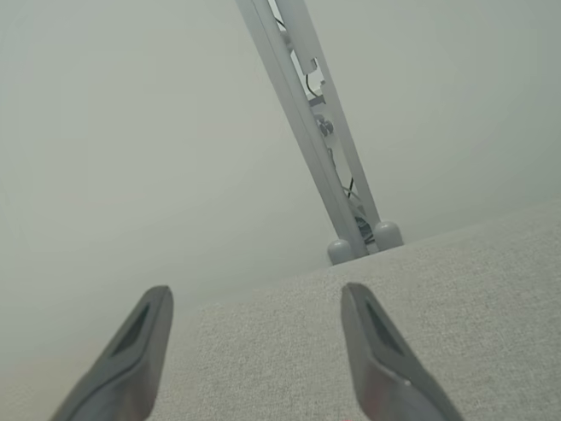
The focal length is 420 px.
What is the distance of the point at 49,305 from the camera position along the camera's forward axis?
0.790 metres

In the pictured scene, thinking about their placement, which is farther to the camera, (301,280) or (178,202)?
(178,202)

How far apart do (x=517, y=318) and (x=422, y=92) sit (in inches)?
15.97

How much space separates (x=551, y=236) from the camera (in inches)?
11.95

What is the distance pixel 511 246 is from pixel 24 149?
27.37 inches

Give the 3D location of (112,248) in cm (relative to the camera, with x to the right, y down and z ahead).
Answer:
(-30.1, 6.6, 72.4)

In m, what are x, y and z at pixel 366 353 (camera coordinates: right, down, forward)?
(0.017, 0.029, 0.083)

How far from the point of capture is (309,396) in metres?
0.247

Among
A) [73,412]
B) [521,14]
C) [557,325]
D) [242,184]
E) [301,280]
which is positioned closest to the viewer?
[73,412]

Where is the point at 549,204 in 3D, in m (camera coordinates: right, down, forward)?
(0.209, -0.004, 0.344)

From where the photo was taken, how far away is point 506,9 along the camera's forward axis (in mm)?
534

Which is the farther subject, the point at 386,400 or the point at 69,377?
the point at 69,377

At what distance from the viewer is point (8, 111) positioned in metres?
0.647

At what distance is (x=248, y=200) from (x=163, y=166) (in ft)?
0.471

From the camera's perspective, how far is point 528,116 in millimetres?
579

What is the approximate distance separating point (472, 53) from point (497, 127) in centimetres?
10.3

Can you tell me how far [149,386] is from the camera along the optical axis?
0.081 m

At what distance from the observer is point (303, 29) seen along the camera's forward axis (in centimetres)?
57.5

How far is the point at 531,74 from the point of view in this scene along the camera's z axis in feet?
1.832

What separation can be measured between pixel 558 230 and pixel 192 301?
1.939 ft

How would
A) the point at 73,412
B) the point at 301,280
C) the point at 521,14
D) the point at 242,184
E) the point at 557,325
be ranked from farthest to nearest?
the point at 242,184, the point at 521,14, the point at 301,280, the point at 557,325, the point at 73,412

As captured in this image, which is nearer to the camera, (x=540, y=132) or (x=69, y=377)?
(x=69, y=377)

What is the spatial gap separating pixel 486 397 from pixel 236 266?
1.786ft
